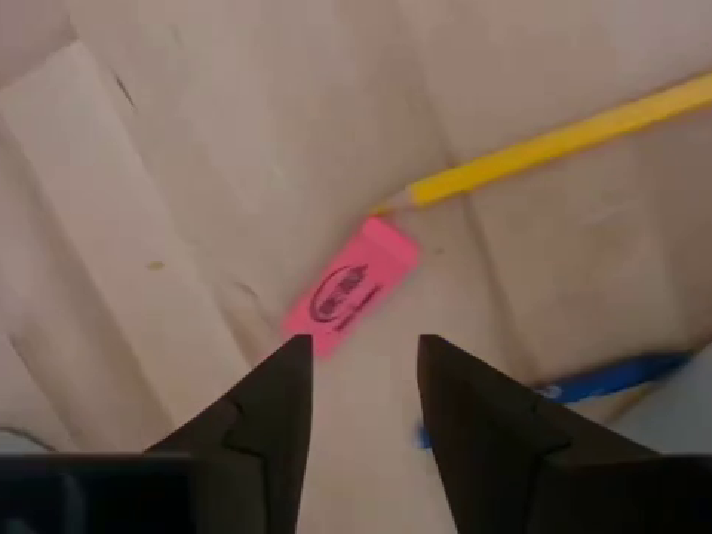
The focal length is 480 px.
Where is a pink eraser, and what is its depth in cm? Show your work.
Position in the image: (349, 291)
Endpoints: (326, 268), (372, 306)
Apparent size = sqrt((372 - 326)^2 + (306 - 268)^2) = 60 px
Actual size ≈ 1.9 cm
Distance from the camera = focal length * actual size / apparent size = 480 * 1.9 / 60 = 15.2 cm
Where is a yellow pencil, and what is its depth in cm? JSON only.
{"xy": [613, 125], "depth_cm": 12.6}
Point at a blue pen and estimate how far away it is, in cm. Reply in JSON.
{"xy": [605, 377], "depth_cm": 14.8}
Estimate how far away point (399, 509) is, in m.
0.182
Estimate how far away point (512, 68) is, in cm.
13.0
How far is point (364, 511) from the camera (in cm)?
18.5
